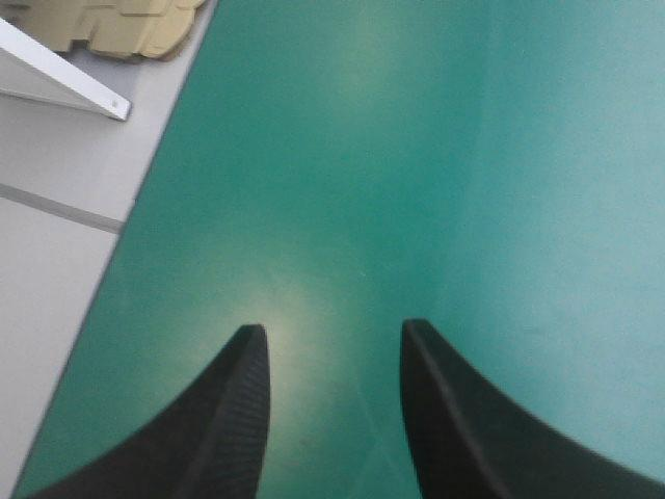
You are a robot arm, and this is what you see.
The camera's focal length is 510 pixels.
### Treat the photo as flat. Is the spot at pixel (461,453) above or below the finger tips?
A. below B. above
A

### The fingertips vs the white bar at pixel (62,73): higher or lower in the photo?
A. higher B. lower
B

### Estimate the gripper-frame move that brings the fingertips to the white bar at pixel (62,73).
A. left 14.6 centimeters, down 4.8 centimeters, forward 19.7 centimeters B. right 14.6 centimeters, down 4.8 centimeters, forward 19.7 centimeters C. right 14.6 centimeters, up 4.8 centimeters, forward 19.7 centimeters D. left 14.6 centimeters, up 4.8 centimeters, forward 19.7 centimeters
D

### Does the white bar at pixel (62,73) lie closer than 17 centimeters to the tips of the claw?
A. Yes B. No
B

